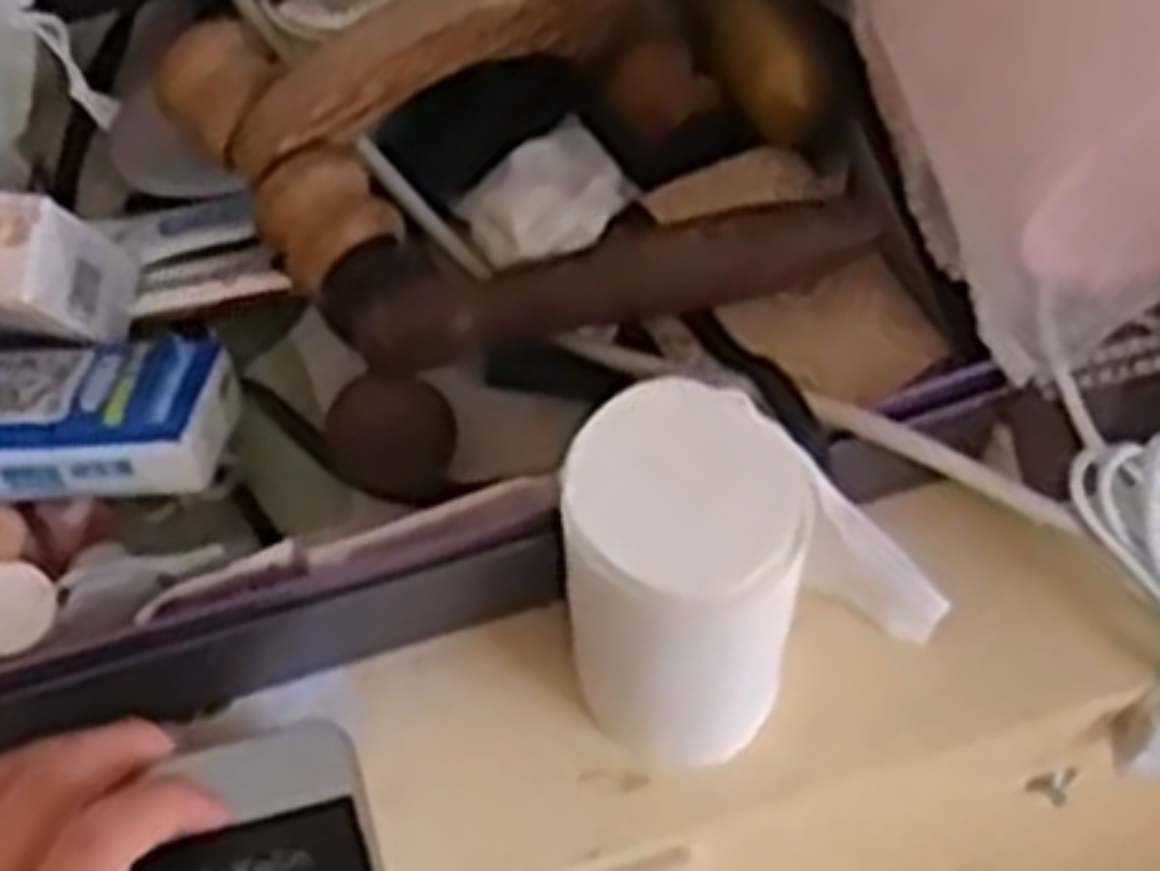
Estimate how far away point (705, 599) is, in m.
0.498
